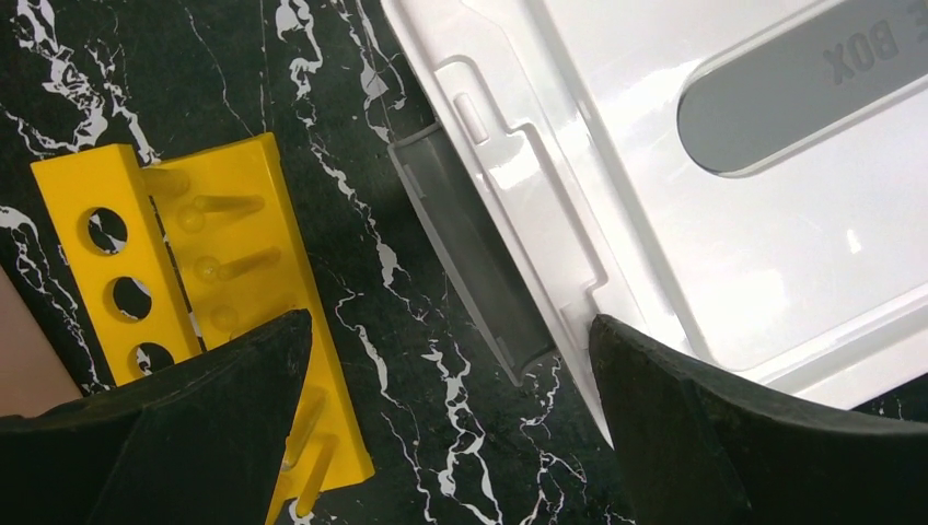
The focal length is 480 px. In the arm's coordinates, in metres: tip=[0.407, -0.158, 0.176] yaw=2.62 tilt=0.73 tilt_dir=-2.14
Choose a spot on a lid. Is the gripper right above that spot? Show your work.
Lid: pixel (694, 155)
Where the gripper would land: (441, 258)
Gap right in the image ≈ 0.078 m
Gap up in the image ≈ 0.052 m
Image right, in the arm's axes = (cos(yaw), sin(yaw)) = (cos(2.62), sin(2.62)) = (-0.867, 0.498)
Image up, in the arm's axes = (-sin(yaw), cos(yaw)) = (-0.498, -0.867)
Move = gap right × image right + gap up × image up = 0.078 × (-0.867, 0.498) + 0.052 × (-0.498, -0.867) = (-0.094, -0.006) m
New position = tip + move = (0.407, -0.158) + (-0.094, -0.006) = (0.313, -0.164) m
Distance to move = √((-0.094)² + (-0.006)²) = 0.094 m
Lined up (within 0.02 m)? 0.094 ≥ 0.02, so no
